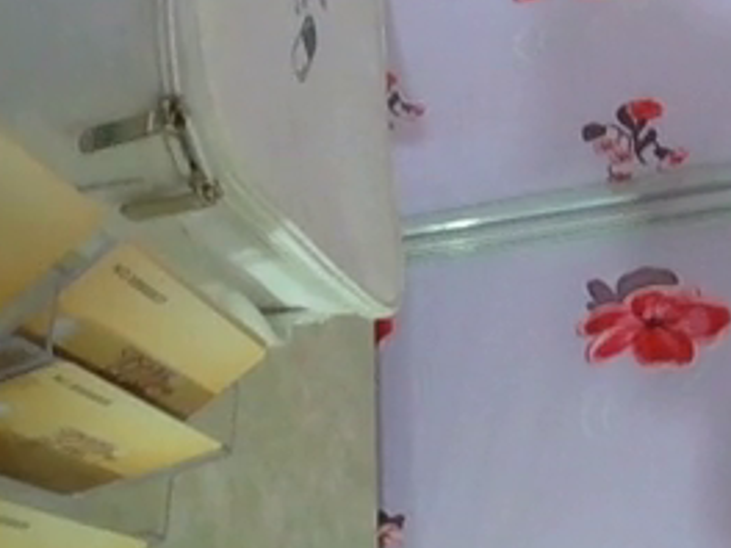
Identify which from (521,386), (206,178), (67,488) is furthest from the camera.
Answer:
(521,386)

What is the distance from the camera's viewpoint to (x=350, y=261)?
498mm

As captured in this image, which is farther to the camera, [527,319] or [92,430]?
[527,319]

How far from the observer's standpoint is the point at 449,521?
844 millimetres

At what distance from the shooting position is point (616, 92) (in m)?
0.779

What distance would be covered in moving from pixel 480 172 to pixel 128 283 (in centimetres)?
62.7

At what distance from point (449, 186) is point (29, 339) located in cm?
65.6

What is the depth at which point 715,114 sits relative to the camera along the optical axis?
807 millimetres

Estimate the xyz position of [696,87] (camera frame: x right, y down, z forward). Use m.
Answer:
(0.235, -0.132, 0.774)

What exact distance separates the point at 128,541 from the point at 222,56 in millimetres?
168

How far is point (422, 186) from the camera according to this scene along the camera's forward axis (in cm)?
88.9

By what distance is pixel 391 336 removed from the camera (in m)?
0.928

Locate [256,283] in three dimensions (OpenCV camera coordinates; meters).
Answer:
(-0.047, 0.005, 0.472)

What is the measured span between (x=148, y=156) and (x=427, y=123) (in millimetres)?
462

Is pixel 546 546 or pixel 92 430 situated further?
pixel 546 546

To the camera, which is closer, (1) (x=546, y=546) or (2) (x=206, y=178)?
(2) (x=206, y=178)

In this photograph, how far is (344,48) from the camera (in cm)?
55.3

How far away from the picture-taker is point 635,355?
2.799 ft

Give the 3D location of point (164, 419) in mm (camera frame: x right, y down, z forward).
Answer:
(-53, 39, 291)

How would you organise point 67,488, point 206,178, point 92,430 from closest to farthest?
point 92,430, point 67,488, point 206,178

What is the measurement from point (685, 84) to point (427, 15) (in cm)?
20.1

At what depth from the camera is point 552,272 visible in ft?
2.967

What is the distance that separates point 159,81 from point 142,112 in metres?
0.011
